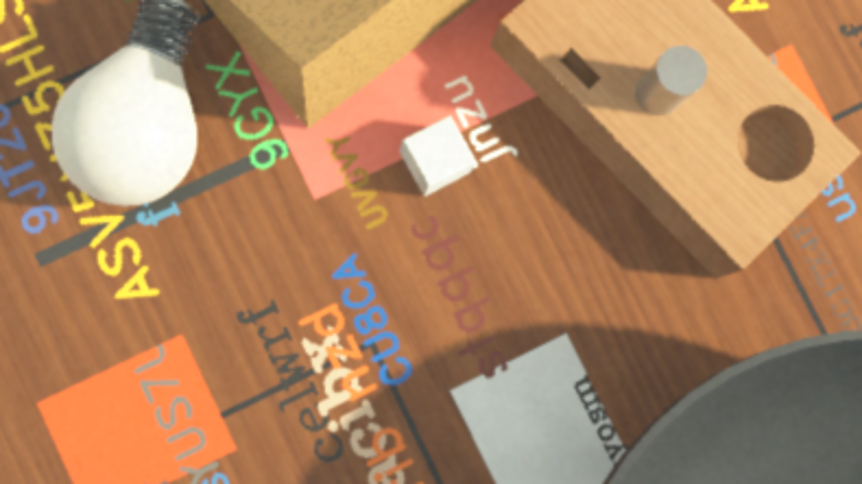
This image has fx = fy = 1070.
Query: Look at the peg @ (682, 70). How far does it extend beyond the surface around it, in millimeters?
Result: 32
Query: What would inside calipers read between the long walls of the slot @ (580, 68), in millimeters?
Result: 8
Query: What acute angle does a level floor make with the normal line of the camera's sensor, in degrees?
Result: 80
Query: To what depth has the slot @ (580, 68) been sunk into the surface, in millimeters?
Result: 13
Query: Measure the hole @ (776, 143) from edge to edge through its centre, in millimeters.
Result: 34
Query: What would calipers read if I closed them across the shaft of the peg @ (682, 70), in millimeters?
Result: 20
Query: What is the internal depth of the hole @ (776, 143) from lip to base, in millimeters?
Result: 18
